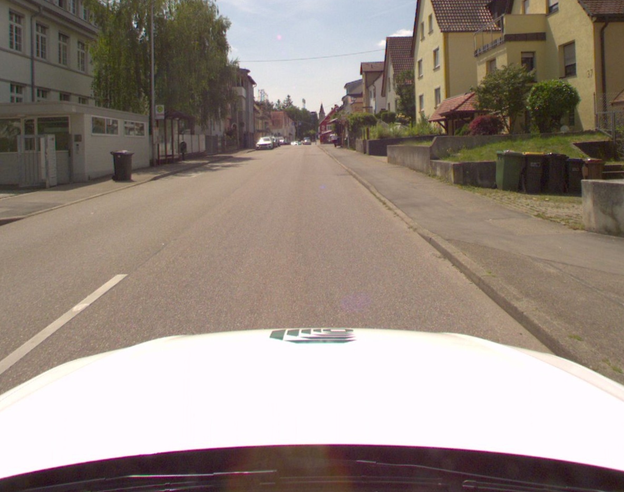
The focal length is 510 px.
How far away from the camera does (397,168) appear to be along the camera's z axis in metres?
19.0

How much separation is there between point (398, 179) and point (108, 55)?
19320 mm

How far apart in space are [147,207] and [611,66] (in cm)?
1705

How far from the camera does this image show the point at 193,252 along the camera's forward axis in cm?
669

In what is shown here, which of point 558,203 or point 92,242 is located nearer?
point 92,242

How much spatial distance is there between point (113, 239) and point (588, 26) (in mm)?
18611

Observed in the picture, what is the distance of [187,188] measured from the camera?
1515 centimetres

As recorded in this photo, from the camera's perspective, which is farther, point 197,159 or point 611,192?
point 197,159

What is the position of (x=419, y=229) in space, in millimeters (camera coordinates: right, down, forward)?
(1616, -282, 7860)

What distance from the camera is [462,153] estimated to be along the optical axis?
48.6 feet

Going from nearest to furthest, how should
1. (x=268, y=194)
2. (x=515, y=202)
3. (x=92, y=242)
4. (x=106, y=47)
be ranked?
(x=92, y=242) < (x=515, y=202) < (x=268, y=194) < (x=106, y=47)

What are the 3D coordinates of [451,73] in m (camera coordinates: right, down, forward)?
(9.41, -11.41, 33.07)

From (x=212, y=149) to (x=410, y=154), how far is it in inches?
1056

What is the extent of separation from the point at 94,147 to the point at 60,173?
1676mm

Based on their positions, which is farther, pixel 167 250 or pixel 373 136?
pixel 373 136

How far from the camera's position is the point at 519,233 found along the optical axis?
23.0ft

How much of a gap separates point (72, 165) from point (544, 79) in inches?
700

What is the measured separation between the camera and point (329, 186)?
48.3ft

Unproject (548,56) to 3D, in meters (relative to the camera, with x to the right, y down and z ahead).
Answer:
(10.33, -8.12, 21.29)

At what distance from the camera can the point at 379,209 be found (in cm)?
1026

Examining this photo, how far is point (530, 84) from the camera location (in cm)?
2008

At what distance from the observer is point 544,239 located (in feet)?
21.4

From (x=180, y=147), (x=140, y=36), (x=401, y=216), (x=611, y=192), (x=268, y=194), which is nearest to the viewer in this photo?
(x=611, y=192)
